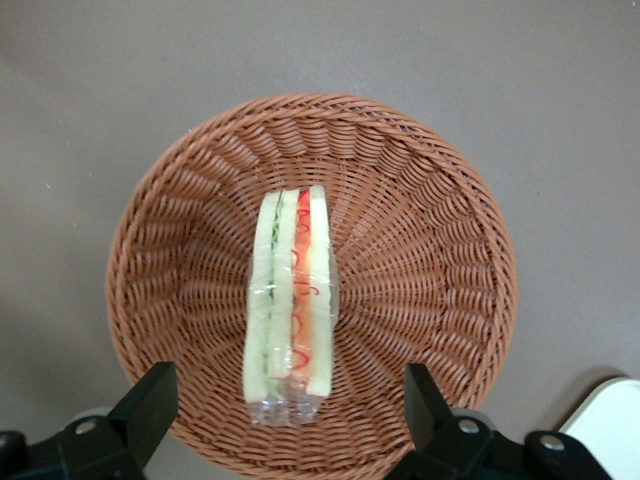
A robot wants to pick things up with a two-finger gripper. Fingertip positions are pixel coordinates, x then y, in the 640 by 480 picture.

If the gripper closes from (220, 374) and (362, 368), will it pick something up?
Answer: Yes

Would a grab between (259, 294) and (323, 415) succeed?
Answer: No

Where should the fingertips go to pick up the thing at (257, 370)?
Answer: [[231, 340], [346, 356]]

